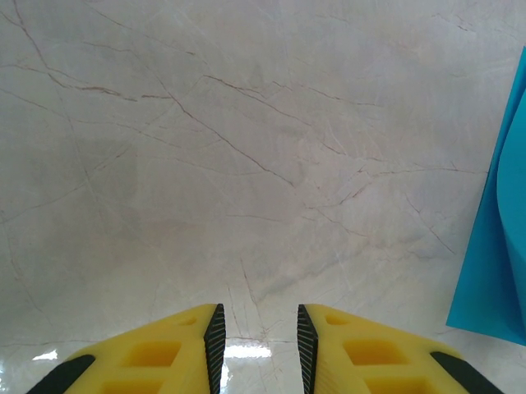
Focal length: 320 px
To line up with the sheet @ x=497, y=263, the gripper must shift right.
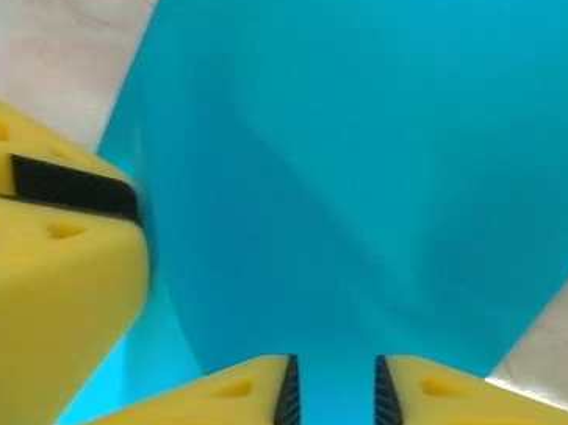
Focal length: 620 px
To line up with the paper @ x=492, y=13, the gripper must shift right.
